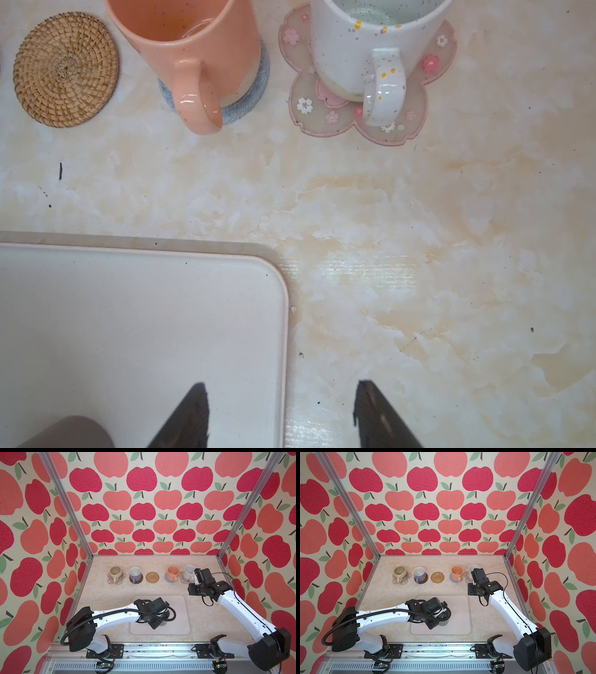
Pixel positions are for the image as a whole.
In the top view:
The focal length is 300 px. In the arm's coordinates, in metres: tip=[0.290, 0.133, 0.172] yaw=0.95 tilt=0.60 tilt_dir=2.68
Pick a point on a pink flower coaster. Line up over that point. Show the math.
Pink flower coaster: at (316, 111)
Going straight down, the gripper lands at: (299, 317)
Gap right in the picture: about 0.018 m
Gap up in the picture: about 0.169 m
Picture right, in the arm's axes = (cos(yaw), sin(yaw)) = (cos(0.95), sin(0.95)) = (0.582, 0.813)
Picture up, in the arm's axes = (-sin(yaw), cos(yaw)) = (-0.813, 0.582)
Move = gap right * picture right + gap up * picture up = 0.018 * (0.582, 0.813) + 0.169 * (-0.813, 0.582) = (-0.127, 0.113) m
Goal = tip + move = (0.290, 0.133) + (-0.127, 0.113) = (0.163, 0.246) m
Length of the move = sqrt((-0.127)^2 + 0.113^2) = 0.170 m
Already lined up (within 0.02 m)? 0.170 >= 0.02, so no
